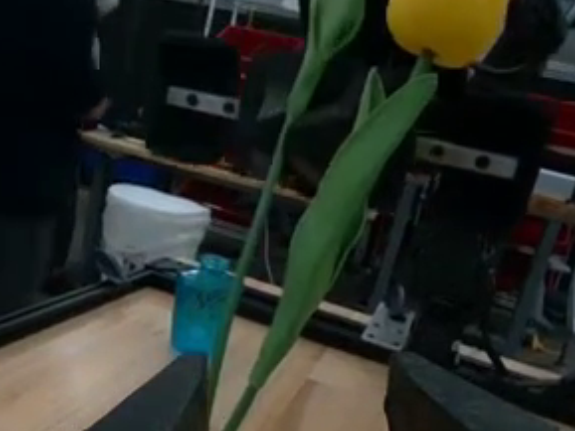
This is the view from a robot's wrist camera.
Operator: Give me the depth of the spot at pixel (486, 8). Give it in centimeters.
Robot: 19.2cm
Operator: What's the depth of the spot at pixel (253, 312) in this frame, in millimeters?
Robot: 790mm
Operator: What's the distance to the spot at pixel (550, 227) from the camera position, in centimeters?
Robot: 269.4cm
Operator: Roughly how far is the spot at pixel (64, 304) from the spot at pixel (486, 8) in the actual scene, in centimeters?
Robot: 57.1cm
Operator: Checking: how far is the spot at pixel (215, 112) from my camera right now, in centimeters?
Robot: 32.2cm
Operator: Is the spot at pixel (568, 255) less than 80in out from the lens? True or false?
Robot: False
